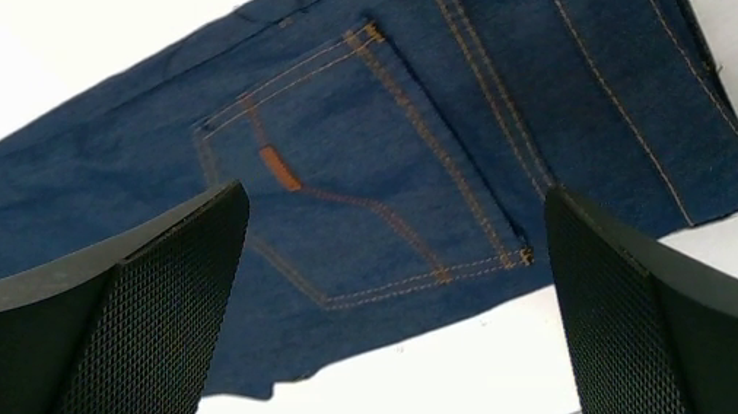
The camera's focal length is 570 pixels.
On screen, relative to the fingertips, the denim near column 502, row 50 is higher.
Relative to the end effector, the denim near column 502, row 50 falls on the right.
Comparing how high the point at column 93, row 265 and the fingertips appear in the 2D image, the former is lower.
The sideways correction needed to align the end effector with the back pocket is 2 cm left.
